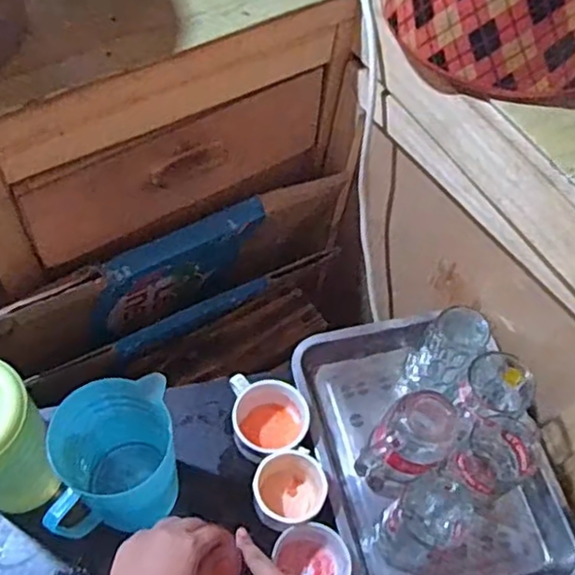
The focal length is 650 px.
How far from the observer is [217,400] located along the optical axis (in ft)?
2.568

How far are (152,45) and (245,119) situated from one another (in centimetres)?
15.5

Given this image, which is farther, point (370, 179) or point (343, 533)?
point (370, 179)

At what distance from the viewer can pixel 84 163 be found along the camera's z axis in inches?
28.64

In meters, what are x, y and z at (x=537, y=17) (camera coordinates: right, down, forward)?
(0.219, -0.236, 0.604)

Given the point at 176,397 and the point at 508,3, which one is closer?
the point at 508,3

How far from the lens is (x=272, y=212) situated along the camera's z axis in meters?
0.929

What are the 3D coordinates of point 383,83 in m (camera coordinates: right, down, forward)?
(0.113, -0.241, 0.803)

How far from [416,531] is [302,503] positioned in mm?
132

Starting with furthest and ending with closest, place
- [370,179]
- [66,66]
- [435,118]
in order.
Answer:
[370,179] > [435,118] > [66,66]

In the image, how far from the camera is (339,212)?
1.006 meters

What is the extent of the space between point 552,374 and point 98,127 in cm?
59.3

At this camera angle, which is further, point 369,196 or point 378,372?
point 369,196

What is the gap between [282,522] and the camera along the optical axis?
687 mm

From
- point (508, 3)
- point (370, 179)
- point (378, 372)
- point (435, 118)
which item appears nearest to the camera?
point (508, 3)

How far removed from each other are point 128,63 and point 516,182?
417 mm

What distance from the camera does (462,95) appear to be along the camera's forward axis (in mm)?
701

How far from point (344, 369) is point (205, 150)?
0.324 metres

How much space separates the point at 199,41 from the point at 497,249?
407 mm

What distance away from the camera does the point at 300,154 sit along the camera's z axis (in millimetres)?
936

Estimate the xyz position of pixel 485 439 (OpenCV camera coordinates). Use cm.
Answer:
(22.9, 17.9, 75.8)

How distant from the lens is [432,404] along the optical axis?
0.705 meters

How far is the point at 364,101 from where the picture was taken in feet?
2.685
